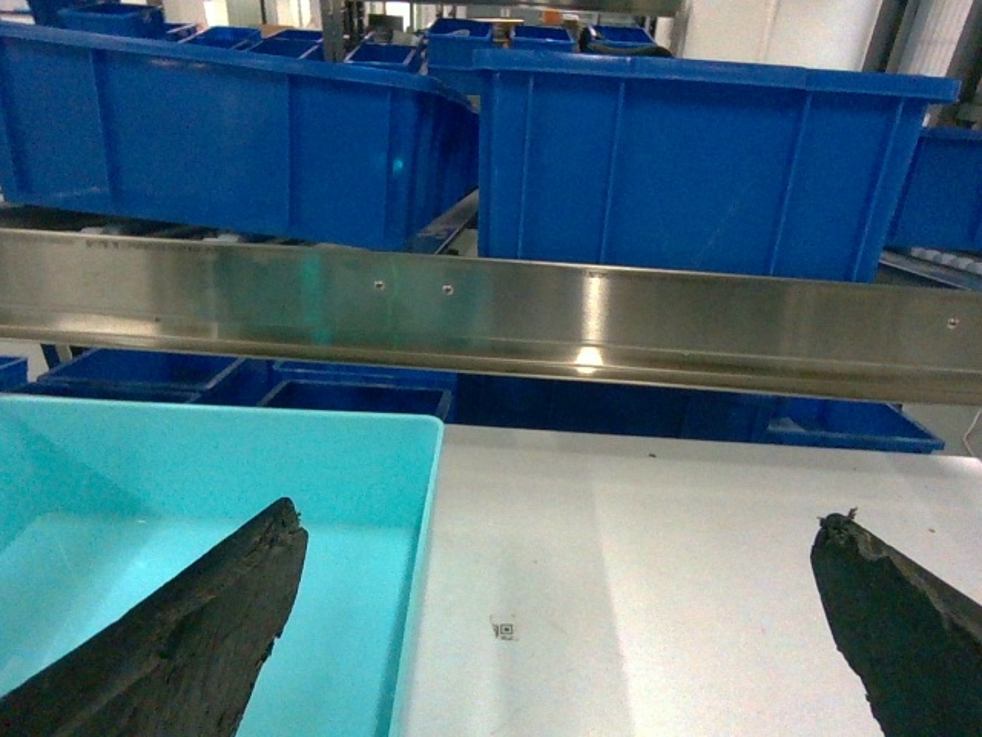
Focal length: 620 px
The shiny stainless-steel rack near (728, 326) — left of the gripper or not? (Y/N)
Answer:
N
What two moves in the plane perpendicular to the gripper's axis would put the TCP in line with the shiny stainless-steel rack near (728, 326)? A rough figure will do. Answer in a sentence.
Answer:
Aligning the claw with the shiny stainless-steel rack near (728, 326) in the gripper frame takes 17 cm right and 14 cm down.
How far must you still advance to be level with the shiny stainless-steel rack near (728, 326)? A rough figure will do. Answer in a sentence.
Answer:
The along-axis distance from the fingertips to the shiny stainless-steel rack near (728, 326) works out to 38 cm.
